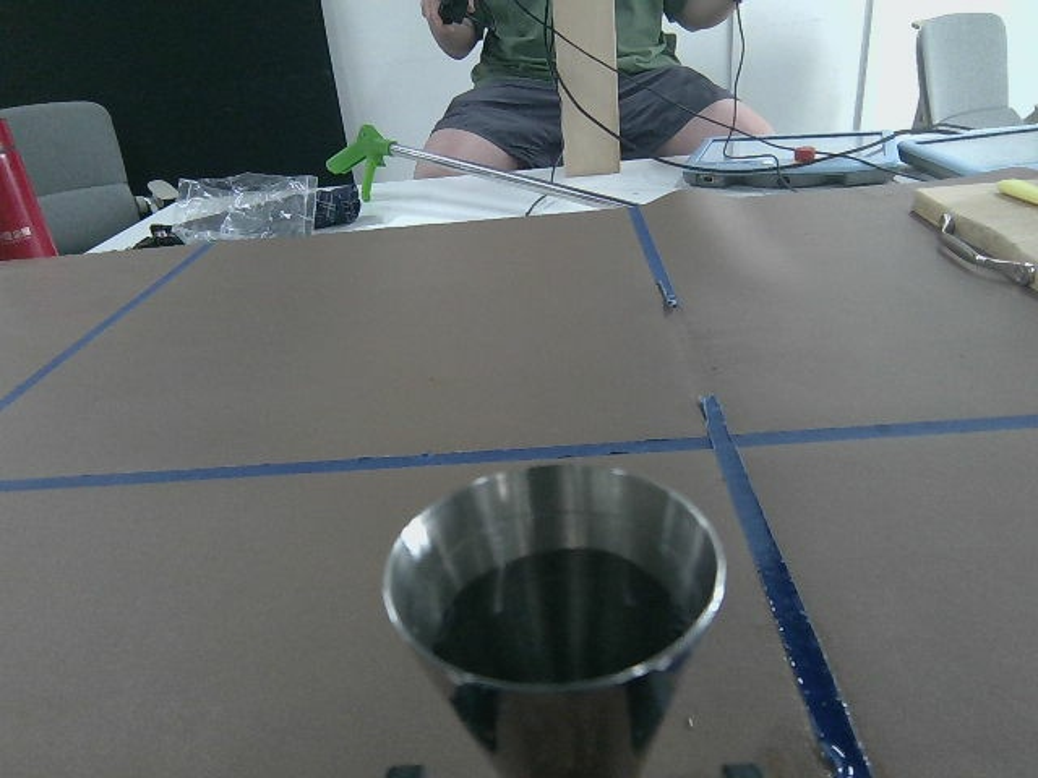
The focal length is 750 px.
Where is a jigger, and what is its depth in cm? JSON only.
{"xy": [553, 592], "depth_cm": 13.0}
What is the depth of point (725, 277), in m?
0.515
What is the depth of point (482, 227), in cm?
68.4
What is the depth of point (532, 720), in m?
0.105
